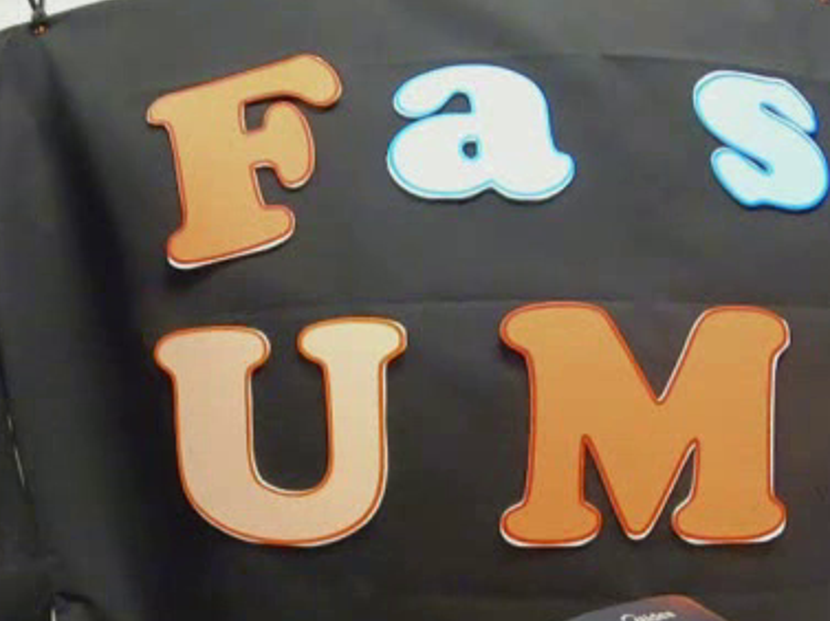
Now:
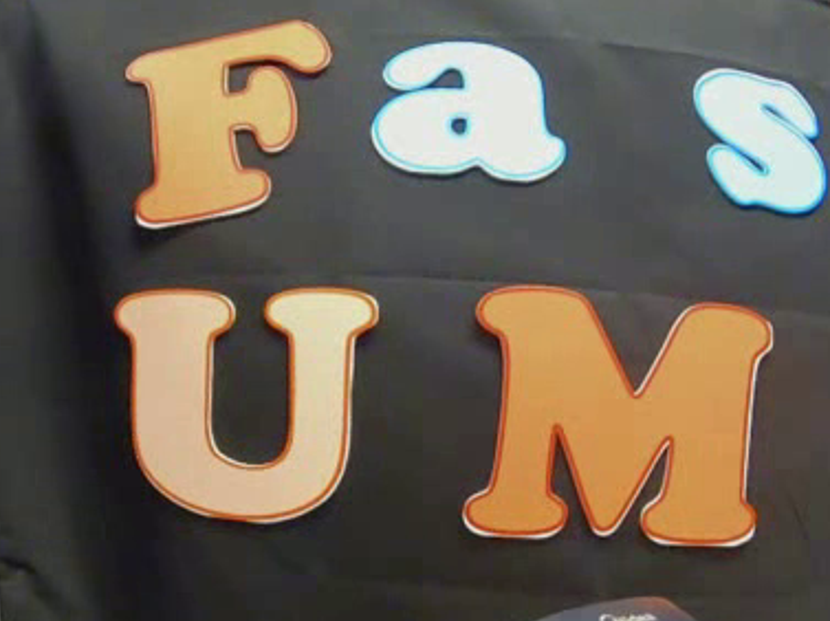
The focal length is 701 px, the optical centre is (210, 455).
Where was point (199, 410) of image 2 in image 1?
[241, 442]
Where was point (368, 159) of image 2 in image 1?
[386, 189]
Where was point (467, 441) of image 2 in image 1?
[500, 457]
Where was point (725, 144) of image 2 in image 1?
[728, 146]
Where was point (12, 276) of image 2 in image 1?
[52, 319]
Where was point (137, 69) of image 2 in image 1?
[156, 111]
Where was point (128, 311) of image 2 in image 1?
[167, 350]
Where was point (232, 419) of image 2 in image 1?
[273, 449]
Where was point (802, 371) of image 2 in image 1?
[820, 365]
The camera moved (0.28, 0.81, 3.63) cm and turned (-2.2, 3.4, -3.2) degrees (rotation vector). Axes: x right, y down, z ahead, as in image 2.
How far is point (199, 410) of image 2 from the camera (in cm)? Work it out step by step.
Match in image 1: (241, 442)
Lens distortion: small
With the camera's turn undone = (241, 442) rotated by (2.2, -3.4, 3.2) degrees = (201, 416)
Shift in y = 416 - 410 = 6 px, too small to triangulate
Depth ≈ 85.7 cm
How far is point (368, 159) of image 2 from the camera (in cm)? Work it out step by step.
Match in image 1: (386, 189)
Lens distortion: too large to triangulate
Depth ≈ 76.5 cm
